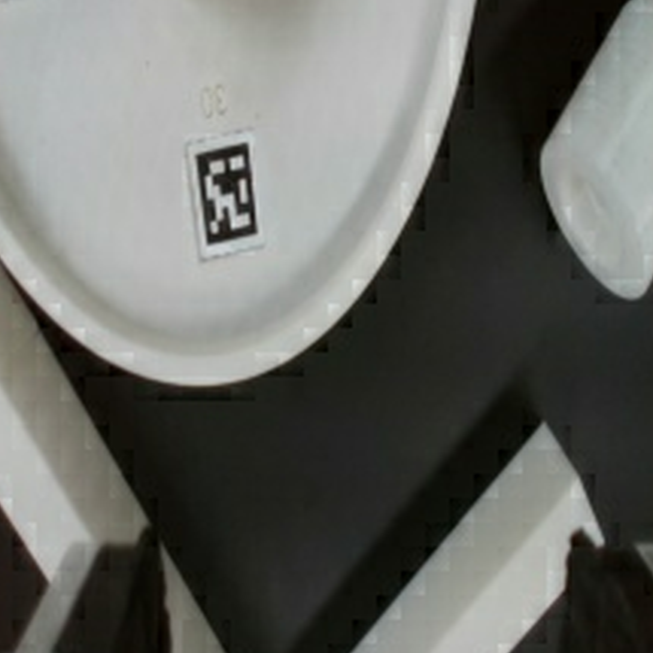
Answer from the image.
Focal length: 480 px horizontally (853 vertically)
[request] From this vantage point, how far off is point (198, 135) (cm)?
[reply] 18
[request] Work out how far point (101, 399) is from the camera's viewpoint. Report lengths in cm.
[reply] 20
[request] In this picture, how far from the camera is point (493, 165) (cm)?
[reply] 19
